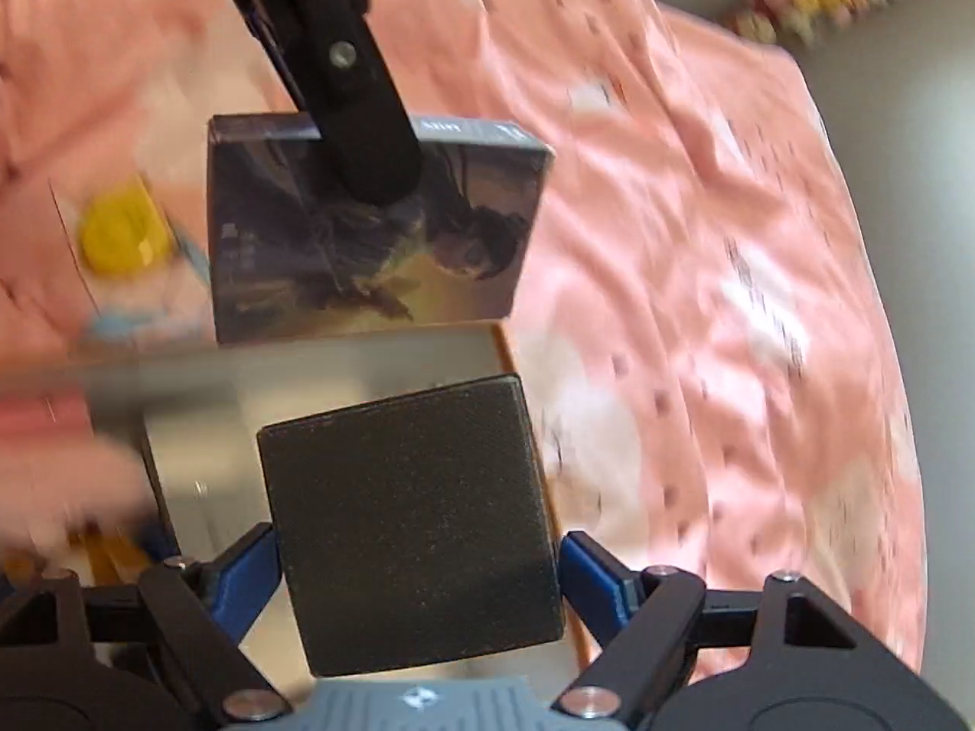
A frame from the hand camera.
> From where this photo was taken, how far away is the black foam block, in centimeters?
12.3
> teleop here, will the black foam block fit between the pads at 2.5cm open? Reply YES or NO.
NO.
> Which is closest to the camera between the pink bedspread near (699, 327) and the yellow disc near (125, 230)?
yellow disc
